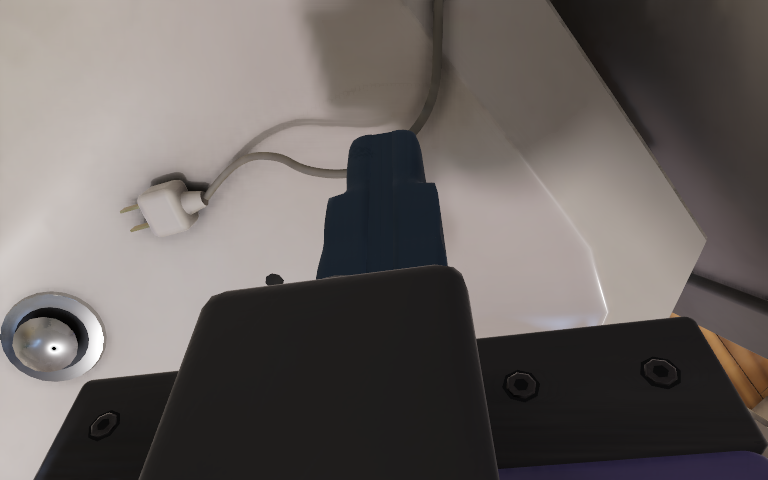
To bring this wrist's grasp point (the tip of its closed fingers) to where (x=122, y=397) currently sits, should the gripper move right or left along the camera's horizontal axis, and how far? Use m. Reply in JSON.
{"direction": "left", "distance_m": 0.043}

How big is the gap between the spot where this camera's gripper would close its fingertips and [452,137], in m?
0.091

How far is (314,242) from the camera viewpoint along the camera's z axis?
31.1cm

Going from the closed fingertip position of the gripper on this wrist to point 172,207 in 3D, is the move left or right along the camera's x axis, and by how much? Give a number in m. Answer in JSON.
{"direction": "left", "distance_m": 0.122}

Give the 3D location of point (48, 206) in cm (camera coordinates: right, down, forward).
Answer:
(-20.0, -2.0, 29.9)

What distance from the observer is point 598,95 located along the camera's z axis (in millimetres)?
228

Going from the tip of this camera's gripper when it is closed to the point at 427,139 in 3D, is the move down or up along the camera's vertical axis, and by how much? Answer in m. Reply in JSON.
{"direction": "up", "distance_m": 0.028}

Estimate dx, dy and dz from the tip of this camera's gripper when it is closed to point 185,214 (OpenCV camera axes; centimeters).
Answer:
(-11.7, 0.7, 13.3)

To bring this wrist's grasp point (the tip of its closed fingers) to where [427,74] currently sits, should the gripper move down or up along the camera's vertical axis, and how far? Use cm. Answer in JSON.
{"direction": "up", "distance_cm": 5.2}

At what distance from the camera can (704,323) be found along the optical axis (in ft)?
1.528

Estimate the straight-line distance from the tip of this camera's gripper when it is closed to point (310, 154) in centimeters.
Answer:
13.4

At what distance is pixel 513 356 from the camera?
71 millimetres

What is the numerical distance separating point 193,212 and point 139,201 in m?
0.029

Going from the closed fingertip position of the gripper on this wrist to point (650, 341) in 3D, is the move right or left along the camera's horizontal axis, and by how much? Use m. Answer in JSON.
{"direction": "right", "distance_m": 0.035}

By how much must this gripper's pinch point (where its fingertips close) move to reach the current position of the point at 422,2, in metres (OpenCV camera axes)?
(0.014, -0.077, 0.050)

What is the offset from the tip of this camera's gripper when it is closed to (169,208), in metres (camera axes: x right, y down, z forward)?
(-0.124, 0.004, 0.128)

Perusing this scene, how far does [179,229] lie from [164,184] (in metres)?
0.028

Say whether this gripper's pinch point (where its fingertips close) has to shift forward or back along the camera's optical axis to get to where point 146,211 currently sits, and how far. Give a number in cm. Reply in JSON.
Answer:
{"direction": "forward", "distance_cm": 12.9}

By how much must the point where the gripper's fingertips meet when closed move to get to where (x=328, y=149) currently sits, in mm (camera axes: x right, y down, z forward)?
(-32, -28, 119)

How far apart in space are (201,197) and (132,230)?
0.163 feet
